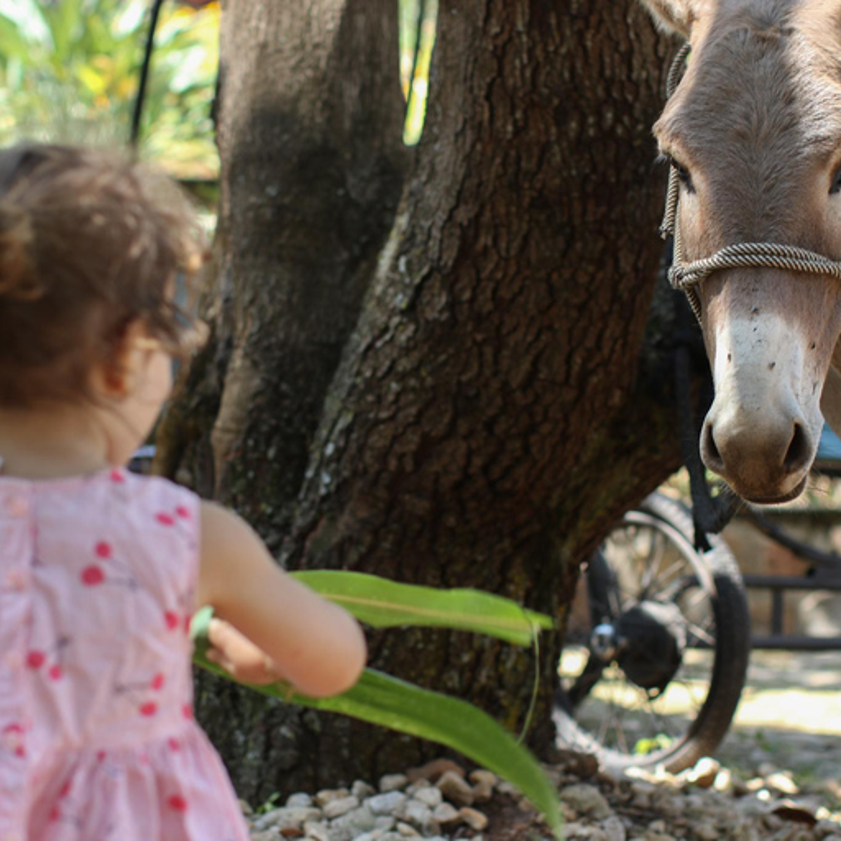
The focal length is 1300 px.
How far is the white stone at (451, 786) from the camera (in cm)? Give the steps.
Edge pixels: (440, 774), (470, 804)
Physical span ≈ 11.2 cm
Span in pixels = sqrt((470 - 440)^2 + (804 - 774)^2) = 42 px
Depth = focal length * physical span / span in pixels = 1300 * 11.2 / 42 = 346.7 cm
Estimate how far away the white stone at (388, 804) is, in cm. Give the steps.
Edge pixels: (363, 803), (406, 803)
Physical span ≈ 10.8 cm
Span in pixels = 406 - 363 = 43 px
Depth = focal length * physical span / span in pixels = 1300 * 10.8 / 43 = 326.5 cm
